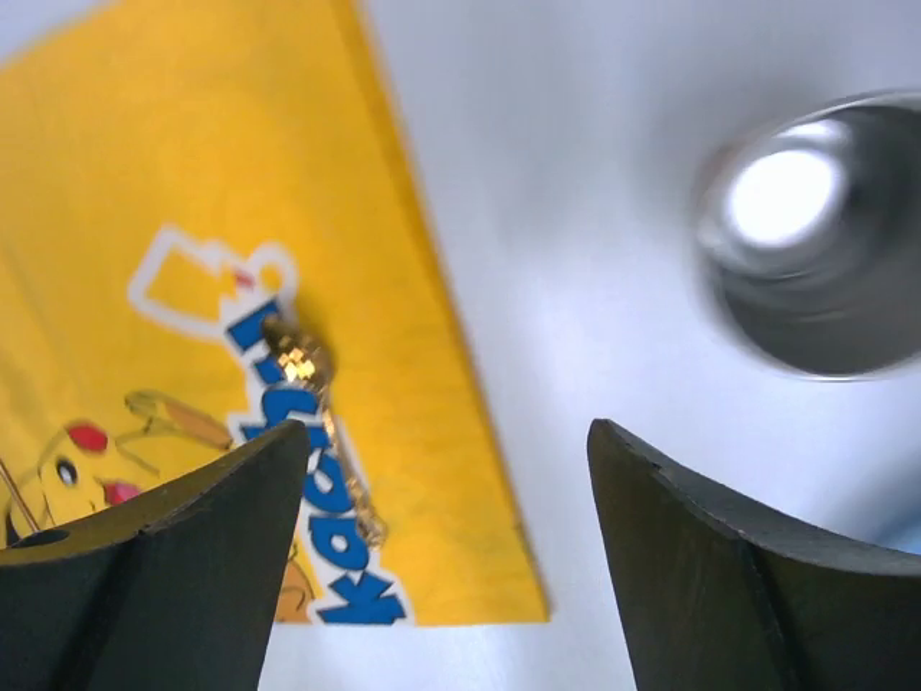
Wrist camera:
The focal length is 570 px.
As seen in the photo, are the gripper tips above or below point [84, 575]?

Above

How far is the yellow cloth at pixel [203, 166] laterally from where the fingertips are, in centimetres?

12.7 centimetres to the left

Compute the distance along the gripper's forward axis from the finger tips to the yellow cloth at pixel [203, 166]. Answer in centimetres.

Around 17.5 centimetres

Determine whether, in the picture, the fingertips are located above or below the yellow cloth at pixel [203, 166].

Below

